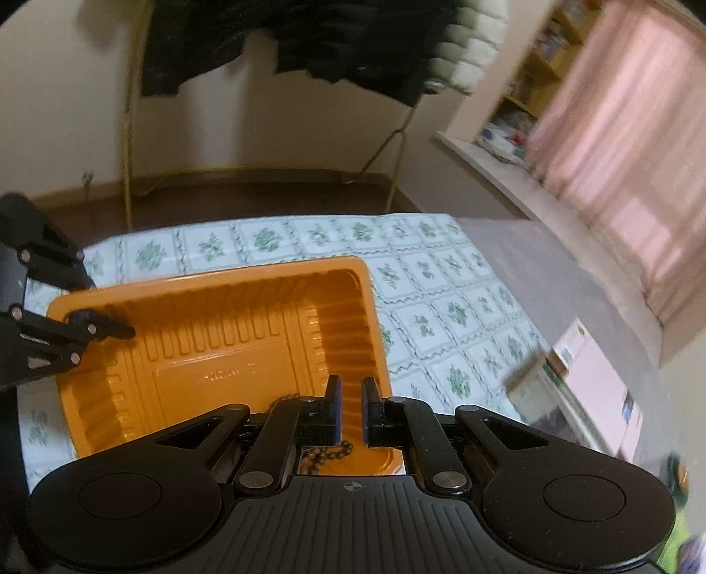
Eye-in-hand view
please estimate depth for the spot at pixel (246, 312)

10.9 inches

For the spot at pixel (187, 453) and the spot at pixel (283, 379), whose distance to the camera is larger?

the spot at pixel (283, 379)

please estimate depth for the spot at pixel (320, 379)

12.0 inches

